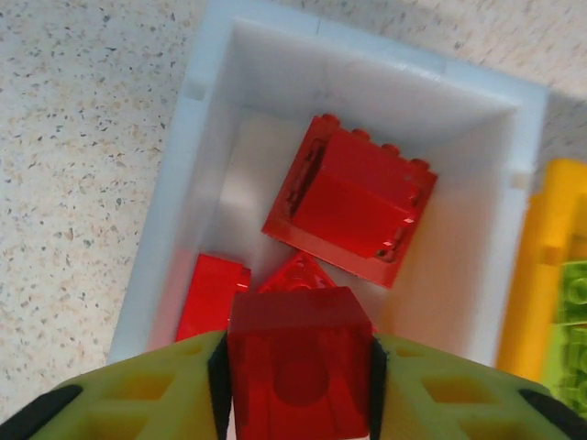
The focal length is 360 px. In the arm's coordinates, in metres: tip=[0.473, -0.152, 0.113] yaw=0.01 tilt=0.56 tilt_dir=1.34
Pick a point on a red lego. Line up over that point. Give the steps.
Red lego: at (300, 343)
Where the gripper would land: (298, 350)
Offset right in the picture ≈ -0.002 m
Offset up in the picture ≈ 0.007 m
Picture right, in the arm's axes = (cos(yaw), sin(yaw)) = (cos(0.01), sin(0.01)) = (1.000, 0.010)
Picture up, in the arm's axes = (-sin(yaw), cos(yaw)) = (-0.010, 1.000)
Move = offset right × picture right + offset up × picture up = -0.002 × (1.000, 0.010) + 0.007 × (-0.010, 1.000) = (-0.002, 0.007) m
Goal = tip + move = (0.473, -0.152) + (-0.002, 0.007) = (0.471, -0.145) m
Distance to move = √((-0.002)² + 0.007²) = 0.007 m
Lined up already (within 0.02 m)? 0.007 < 0.02, so yes
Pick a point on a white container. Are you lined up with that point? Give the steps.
White container: at (271, 66)
Where the gripper would land: (298, 350)
Offset right in the picture ≈ -0.005 m
Offset up in the picture ≈ 0.096 m
Picture right, in the arm's axes = (cos(yaw), sin(yaw)) = (cos(0.01), sin(0.01)) = (1.000, 0.010)
Picture up, in the arm's axes = (-sin(yaw), cos(yaw)) = (-0.010, 1.000)
Move = offset right × picture right + offset up × picture up = -0.005 × (1.000, 0.010) + 0.096 × (-0.010, 1.000) = (-0.006, 0.096) m
Goal = tip + move = (0.473, -0.152) + (-0.006, 0.096) = (0.467, -0.056) m
Distance to move = √((-0.006)² + 0.096²) = 0.096 m
Lined up (within 0.02 m)? 0.096 ≥ 0.02, so no
